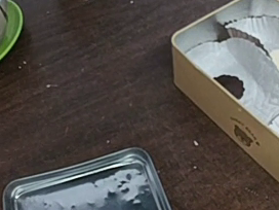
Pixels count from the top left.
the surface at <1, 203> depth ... 26 cm
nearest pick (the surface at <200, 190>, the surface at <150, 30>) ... the surface at <200, 190>
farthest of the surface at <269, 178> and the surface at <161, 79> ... the surface at <161, 79>
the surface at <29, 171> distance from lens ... 28 cm
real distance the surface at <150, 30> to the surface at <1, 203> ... 22 cm
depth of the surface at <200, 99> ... 28 cm
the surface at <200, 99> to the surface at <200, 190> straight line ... 8 cm
